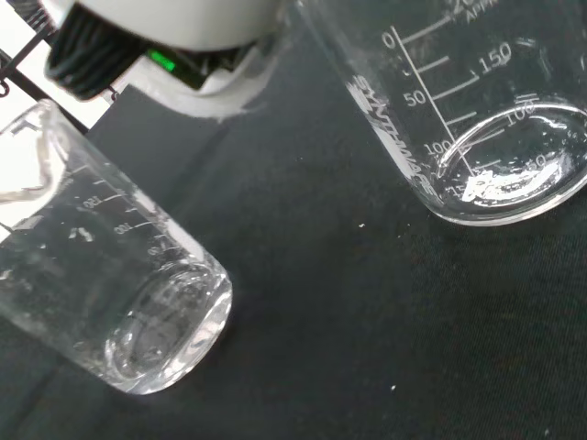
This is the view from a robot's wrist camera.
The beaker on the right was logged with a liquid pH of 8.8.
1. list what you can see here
Two clear glass beakers, a white and black device with a green light, and a dark surface.
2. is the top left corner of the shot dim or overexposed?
overexposed
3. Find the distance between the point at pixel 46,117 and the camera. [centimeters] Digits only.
17.7
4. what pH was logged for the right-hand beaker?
pH 8.8
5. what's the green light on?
the white and black device
